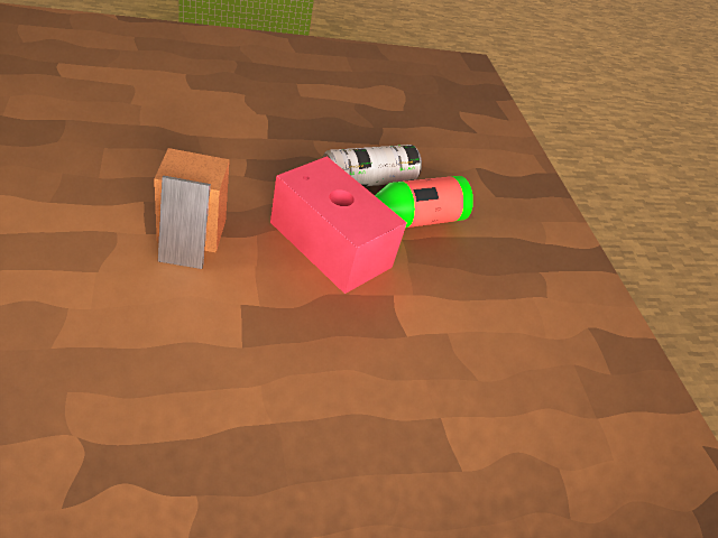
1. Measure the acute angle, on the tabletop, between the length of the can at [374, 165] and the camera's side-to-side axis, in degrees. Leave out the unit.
21
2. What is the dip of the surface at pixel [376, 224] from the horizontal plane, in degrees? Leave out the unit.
0
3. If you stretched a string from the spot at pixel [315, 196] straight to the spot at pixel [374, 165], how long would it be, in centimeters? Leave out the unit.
15
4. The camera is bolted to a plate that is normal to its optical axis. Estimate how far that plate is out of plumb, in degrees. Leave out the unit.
44
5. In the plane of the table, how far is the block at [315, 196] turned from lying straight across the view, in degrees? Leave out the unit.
47
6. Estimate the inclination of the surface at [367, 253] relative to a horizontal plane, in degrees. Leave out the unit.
90
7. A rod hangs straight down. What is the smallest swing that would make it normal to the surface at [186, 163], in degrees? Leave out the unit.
0
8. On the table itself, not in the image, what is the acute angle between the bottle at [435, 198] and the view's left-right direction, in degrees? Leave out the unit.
22
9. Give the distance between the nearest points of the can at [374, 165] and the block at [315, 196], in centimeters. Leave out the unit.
2
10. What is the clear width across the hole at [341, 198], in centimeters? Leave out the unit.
3
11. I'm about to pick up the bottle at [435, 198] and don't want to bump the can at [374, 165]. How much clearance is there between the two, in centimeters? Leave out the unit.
3
